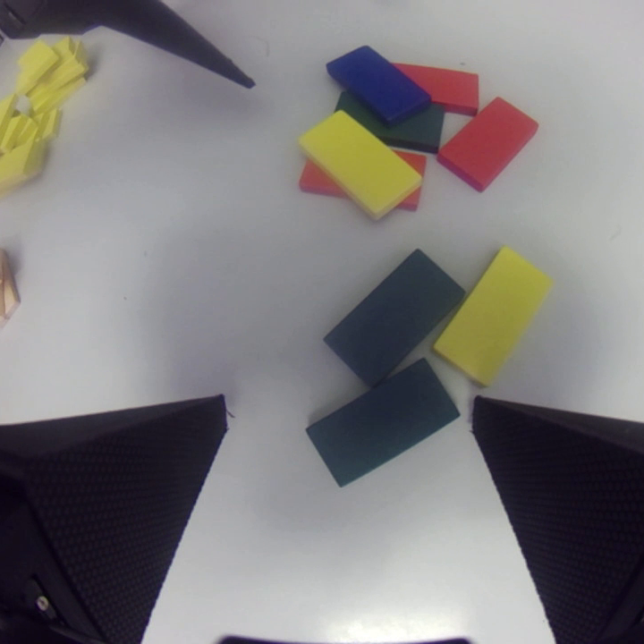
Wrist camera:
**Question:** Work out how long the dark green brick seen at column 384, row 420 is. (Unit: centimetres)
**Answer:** 4.2 cm

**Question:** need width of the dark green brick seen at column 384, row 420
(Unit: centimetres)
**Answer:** 2.1 cm

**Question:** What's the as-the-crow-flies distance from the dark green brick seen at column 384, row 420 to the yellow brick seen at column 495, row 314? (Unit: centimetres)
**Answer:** 4.7 cm

